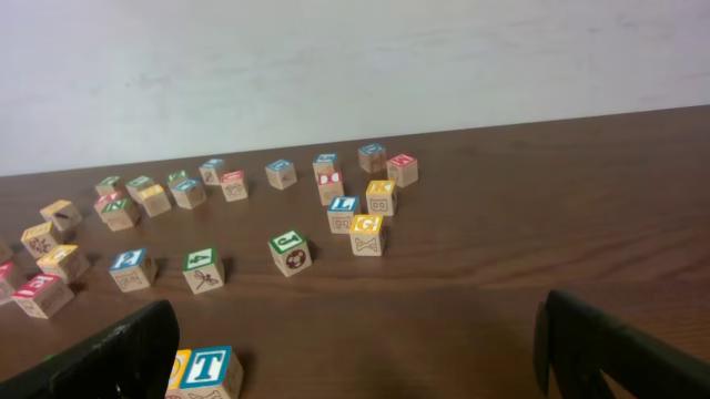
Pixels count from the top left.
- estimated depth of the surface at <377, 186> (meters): 0.413
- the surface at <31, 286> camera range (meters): 0.347
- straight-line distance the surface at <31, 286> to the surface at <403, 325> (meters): 0.358
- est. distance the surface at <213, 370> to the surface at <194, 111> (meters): 0.492
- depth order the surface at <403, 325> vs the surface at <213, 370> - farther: surface at <403, 325>
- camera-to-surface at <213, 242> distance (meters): 0.421
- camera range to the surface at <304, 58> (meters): 0.554
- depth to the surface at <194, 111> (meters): 0.616
